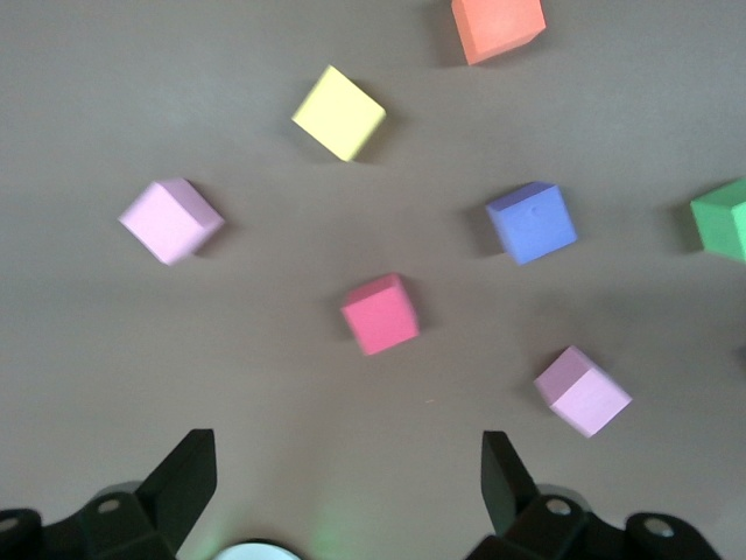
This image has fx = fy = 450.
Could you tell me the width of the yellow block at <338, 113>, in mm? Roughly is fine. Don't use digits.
sixty-six millimetres
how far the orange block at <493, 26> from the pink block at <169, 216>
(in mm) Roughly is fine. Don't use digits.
three hundred fifty-six millimetres
